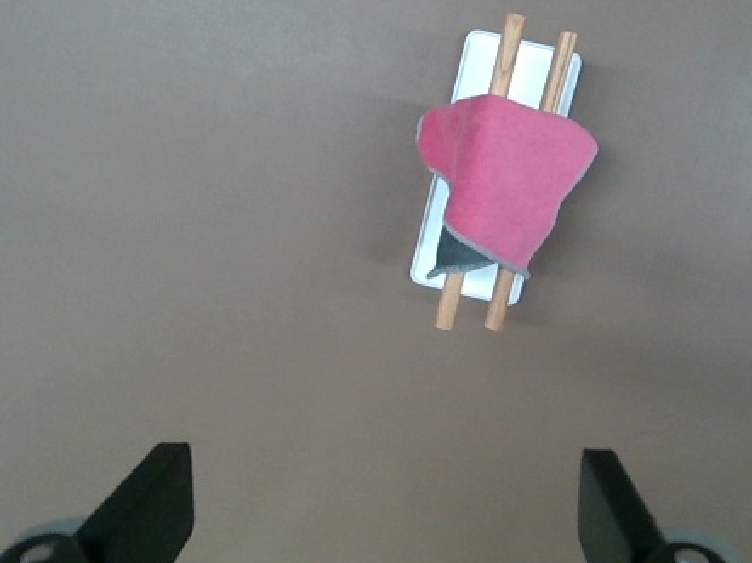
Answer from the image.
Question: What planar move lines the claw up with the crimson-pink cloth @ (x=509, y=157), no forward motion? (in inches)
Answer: Right by 2.7 inches, then up by 3.6 inches

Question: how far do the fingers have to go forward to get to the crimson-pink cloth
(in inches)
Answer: 13.2 inches

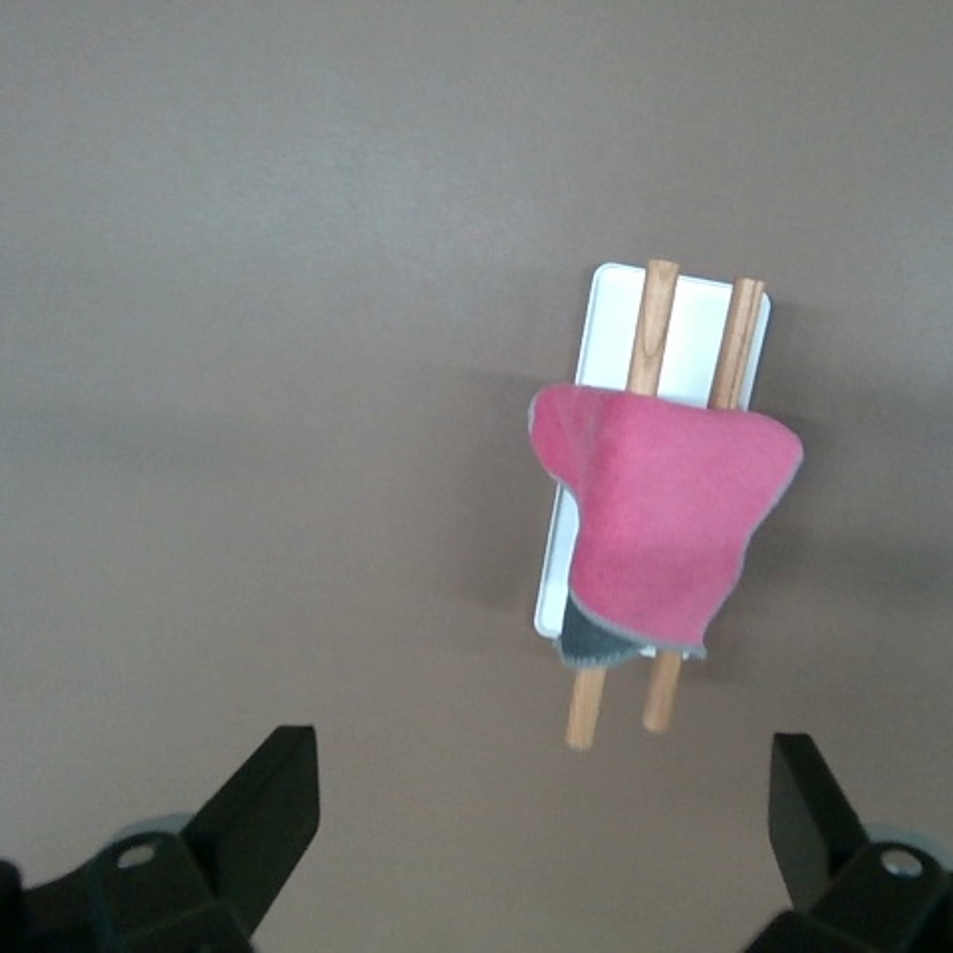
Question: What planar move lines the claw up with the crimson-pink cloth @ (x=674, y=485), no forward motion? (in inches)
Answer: Right by 1.9 inches, then up by 1.7 inches

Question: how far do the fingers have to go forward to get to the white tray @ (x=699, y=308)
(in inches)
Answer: 12.1 inches

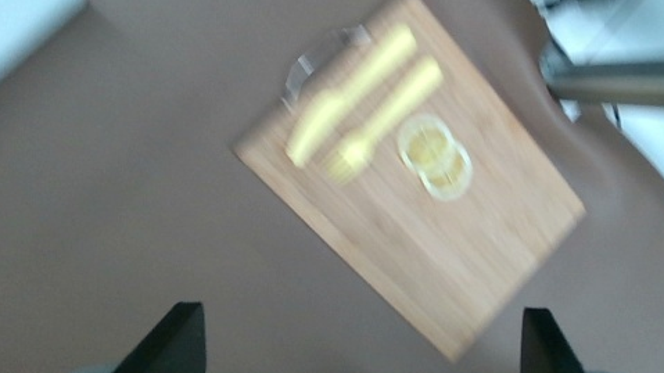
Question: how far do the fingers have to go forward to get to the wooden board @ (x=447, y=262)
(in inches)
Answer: 16.5 inches

